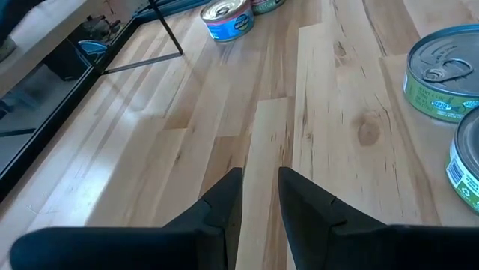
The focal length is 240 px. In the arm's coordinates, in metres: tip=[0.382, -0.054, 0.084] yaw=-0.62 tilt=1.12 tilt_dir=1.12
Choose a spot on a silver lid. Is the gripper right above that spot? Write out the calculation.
Silver lid: at (444, 53)
Going straight down, the gripper lands at: (299, 246)
Gap right in the picture ≈ 0.147 m
Gap up in the picture ≈ 0.125 m
Picture right, in the arm's axes = (cos(yaw), sin(yaw)) = (cos(-0.62), sin(-0.62)) = (0.814, -0.581)
Picture up, in the arm's axes = (-sin(yaw), cos(yaw)) = (0.581, 0.814)
Move = gap right × picture right + gap up × picture up = 0.147 × (0.814, -0.581) + 0.125 × (0.581, 0.814) = (0.192, 0.016) m
Goal = tip + move = (0.382, -0.054) + (0.192, 0.016) = (0.574, -0.038) m
Distance to move = √(0.192² + 0.016²) = 0.193 m
Lined up (within 0.02 m)? 0.193 ≥ 0.02, so no
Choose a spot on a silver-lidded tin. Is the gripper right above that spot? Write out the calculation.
Silver-lidded tin: at (462, 167)
Going straight down, the gripper lands at: (299, 246)
Gap right in the picture ≈ 0.107 m
Gap up in the picture ≈ 0.024 m
Picture right, in the arm's axes = (cos(yaw), sin(yaw)) = (cos(-0.62), sin(-0.62)) = (0.814, -0.581)
Picture up, in the arm's axes = (-sin(yaw), cos(yaw)) = (0.581, 0.814)
Move = gap right × picture right + gap up × picture up = 0.107 × (0.814, -0.581) + 0.024 × (0.581, 0.814) = (0.101, -0.043) m
Goal = tip + move = (0.382, -0.054) + (0.101, -0.043) = (0.483, -0.097) m
Distance to move = √(0.101² + (-0.043)²) = 0.110 m
Lined up (within 0.02 m)? 0.110 ≥ 0.02, so no
